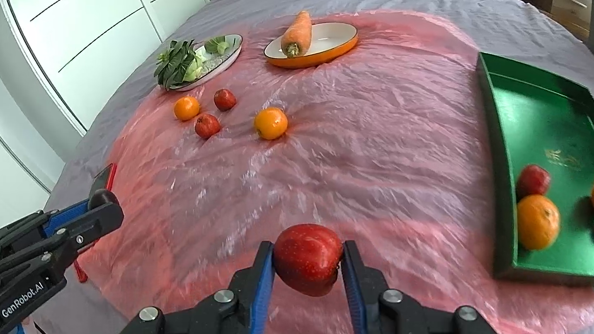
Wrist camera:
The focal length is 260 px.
Q: Could a parallel gripper set to 0.05 m close around the red fruit seen at (306, 250)?
(A) Yes (B) No
A: (A)
Q: What is the distance between the camera and the red fruit seen at (306, 250)?
(A) 0.101 m (B) 0.071 m
A: (A)
Q: If you measured straight from the red apple seen at (223, 99) to the red fruit seen at (306, 250) with a ruler, what would you get?
(A) 0.177 m (B) 0.302 m
A: (B)
Q: Depth of the red apple seen at (223, 99) from the viewer?
(A) 0.645 m (B) 0.338 m
A: (B)
